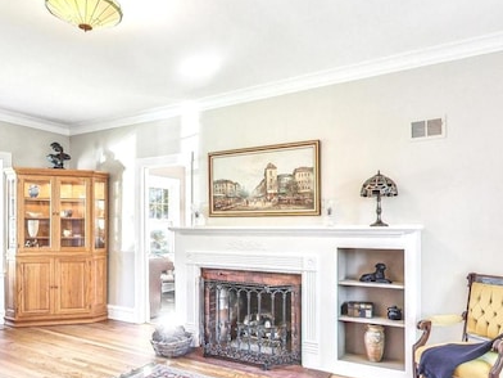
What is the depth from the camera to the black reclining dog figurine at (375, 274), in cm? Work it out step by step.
Opposite edges: (358, 280), (390, 280)
Real size parallel to the image plane ≈ 28.1 cm
Size in pixels = 390 − 358 = 32 px
Focal length ≈ 380 px
Depth = focal length × real size / size in pixels = 380 × 28.1 / 32 = 333.7 cm
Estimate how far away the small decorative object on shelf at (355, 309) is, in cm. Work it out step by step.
Opposite edges: (341, 308), (374, 310)
Real size parallel to the image plane ≈ 30.2 cm
Size in pixels = √((374 − 341)² + (310 − 308)²) = 33 px
Depth = focal length × real size / size in pixels = 380 × 30.2 / 33 = 347.8 cm
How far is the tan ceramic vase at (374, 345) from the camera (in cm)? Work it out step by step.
Opposite edges: (375, 324), (373, 362)
Real size parallel to the image plane ≈ 33.2 cm
Size in pixels = √((375 − 373)² + (362 − 324)²) = 38 px
Depth = focal length × real size / size in pixels = 380 × 33.2 / 38 = 332.0 cm
